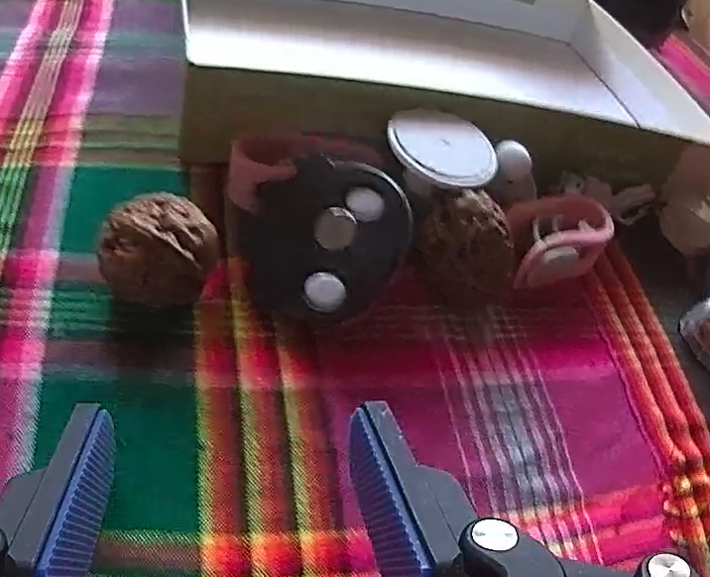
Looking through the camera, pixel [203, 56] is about 23cm away.
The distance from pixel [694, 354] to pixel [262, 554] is 16cm.
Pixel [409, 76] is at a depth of 26cm.
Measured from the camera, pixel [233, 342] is 15cm away.
